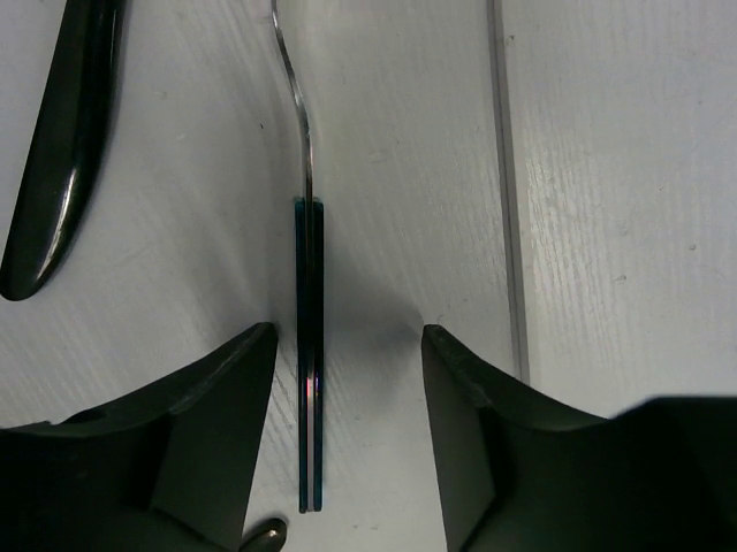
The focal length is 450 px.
Depth comparison between point x=582, y=68 and point x=305, y=470: which is farther?
=> point x=305, y=470
Length of the straight line joining point x=422, y=193 and the black knife at x=59, y=151 in cm? Roughly is fine. Leave out the unit.
=> 10
In this picture, how far from the camera is the slim utensil at x=309, y=381 in cm? Roughly is fine. Leave out the unit.
=> 16
how about the black knife at x=59, y=151, is it farther than 6.5 centimeters from the camera
Reply YES or NO.
=> YES
camera to point x=464, y=197 distance pls
(in cm) Roughly is fine. Leave out the unit.
=> 14
